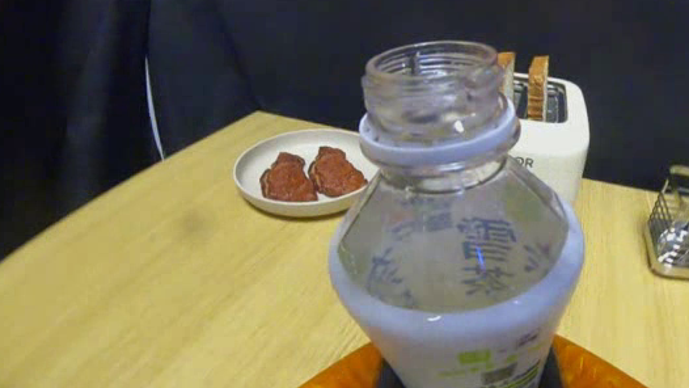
Query: Tell me the distance from the viewpoint to the worktop at (178, 306). Report lengths in m. Reply in plain English.
Result: Roughly 0.360 meters.
Query: Say which is more distant from the camera: the white toaster at (558, 142) or the shallow cream plate at (253, 190). Reply in plain English.
Result: The shallow cream plate, by depth.
Query: I'd like to know which is nearer the camera: the spot at pixel (178, 71) or the spot at pixel (614, 233). Reply in plain English.
Result: The spot at pixel (614, 233) sits closer.
Query: Is it the spot at pixel (621, 362) or the spot at pixel (405, 226) that's closer to the camera? Reply in plain English.
Result: Should be the spot at pixel (405, 226).
